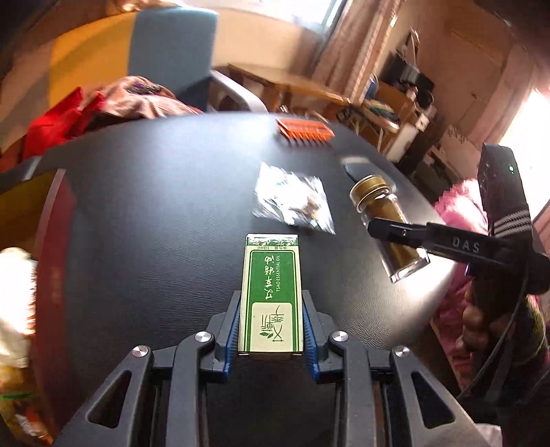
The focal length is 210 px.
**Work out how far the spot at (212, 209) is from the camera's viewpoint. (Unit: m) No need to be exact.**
0.24 m.

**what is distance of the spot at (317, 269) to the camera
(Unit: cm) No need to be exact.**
23 cm.

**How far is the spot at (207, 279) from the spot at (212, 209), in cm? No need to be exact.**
9 cm.

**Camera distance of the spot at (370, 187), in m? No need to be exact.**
0.20 m.

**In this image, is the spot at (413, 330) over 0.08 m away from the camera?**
Yes.

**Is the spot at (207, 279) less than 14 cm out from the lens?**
No.

